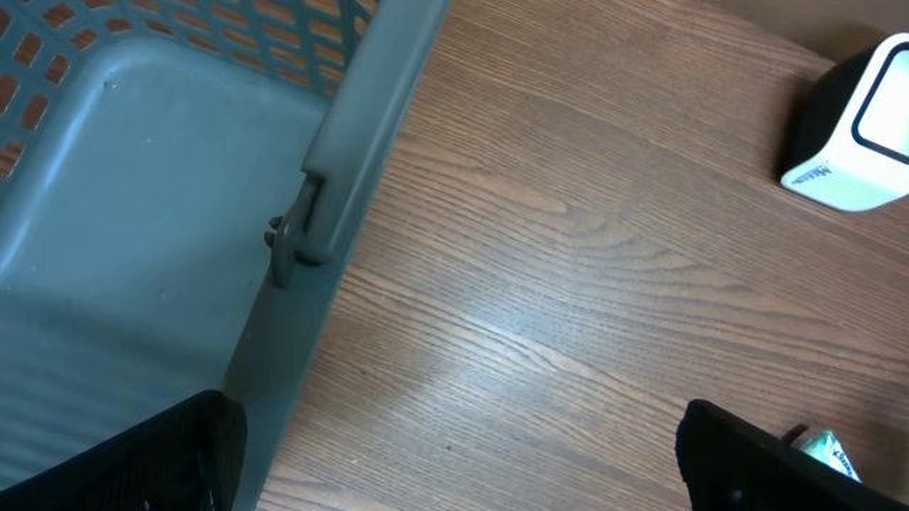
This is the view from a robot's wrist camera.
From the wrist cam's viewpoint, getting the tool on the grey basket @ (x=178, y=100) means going up.
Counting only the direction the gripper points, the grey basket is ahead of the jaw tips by 12.8 inches.
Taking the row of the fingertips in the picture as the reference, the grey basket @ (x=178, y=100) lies above it.
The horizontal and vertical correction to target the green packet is 11.8 inches right and 9.2 inches down.
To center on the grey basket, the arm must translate left.
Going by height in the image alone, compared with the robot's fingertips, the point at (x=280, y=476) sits lower.
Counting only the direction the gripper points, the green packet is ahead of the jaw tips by 7.9 inches.
